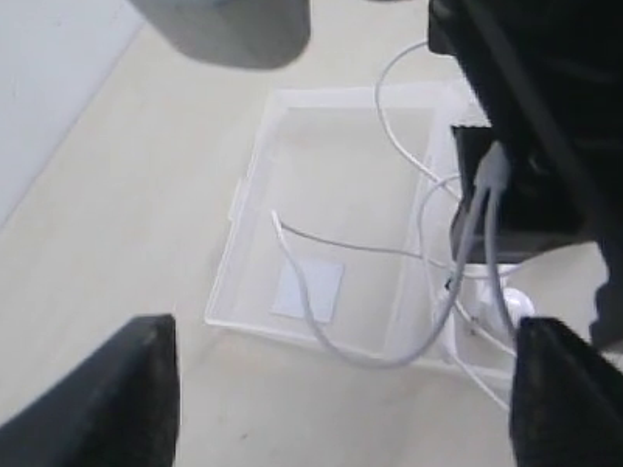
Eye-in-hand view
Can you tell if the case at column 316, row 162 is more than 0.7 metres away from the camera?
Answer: Nope
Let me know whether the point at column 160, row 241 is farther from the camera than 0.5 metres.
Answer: Nope
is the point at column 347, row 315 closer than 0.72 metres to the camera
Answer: Yep
